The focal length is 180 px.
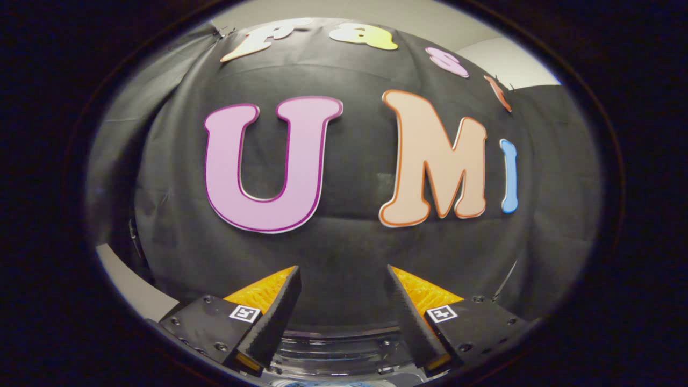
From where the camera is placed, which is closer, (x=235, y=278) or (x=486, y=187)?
(x=235, y=278)

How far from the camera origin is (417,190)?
289 millimetres

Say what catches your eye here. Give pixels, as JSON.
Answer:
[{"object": "washing machine", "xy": [338, 349]}]

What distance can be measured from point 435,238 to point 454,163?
0.610ft

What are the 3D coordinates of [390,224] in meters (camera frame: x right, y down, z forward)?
(0.071, 0.046, 0.285)

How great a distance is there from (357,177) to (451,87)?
0.405 m

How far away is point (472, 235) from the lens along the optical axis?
0.363 meters

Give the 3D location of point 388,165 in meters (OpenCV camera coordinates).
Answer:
(0.070, -0.070, 0.295)

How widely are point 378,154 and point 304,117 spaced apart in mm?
147

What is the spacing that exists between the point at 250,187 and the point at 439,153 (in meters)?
0.367

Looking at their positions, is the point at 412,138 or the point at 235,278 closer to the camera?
the point at 412,138

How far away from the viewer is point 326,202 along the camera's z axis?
0.298 meters

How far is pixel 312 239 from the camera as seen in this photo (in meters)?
0.311

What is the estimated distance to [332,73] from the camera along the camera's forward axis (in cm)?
26.6

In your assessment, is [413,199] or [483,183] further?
[483,183]

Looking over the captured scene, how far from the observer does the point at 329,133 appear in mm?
277

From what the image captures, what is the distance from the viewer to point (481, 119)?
336mm

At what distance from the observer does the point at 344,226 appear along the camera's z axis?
31.0 centimetres
